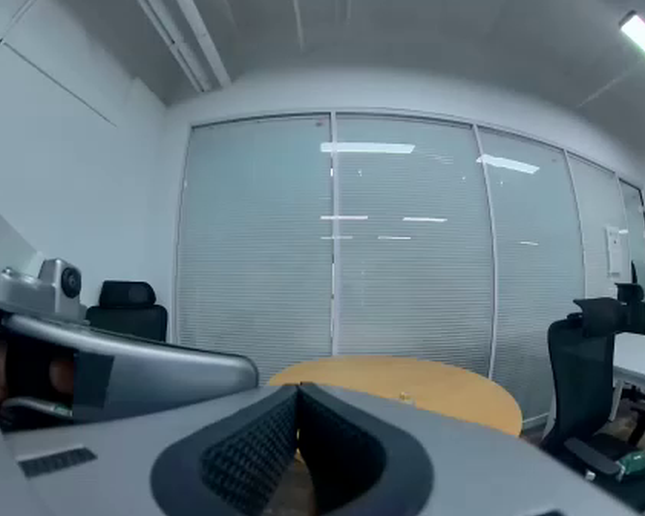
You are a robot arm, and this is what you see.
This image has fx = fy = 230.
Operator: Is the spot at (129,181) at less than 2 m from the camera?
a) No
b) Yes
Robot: b) Yes
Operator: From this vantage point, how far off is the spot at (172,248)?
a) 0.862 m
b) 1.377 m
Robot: b) 1.377 m
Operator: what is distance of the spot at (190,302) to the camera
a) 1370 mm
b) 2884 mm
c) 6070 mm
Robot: a) 1370 mm
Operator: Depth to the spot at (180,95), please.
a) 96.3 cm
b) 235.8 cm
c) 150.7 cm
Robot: c) 150.7 cm
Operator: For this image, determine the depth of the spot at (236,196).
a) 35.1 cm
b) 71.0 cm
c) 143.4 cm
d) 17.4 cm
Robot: c) 143.4 cm
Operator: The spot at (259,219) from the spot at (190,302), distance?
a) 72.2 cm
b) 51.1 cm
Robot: a) 72.2 cm
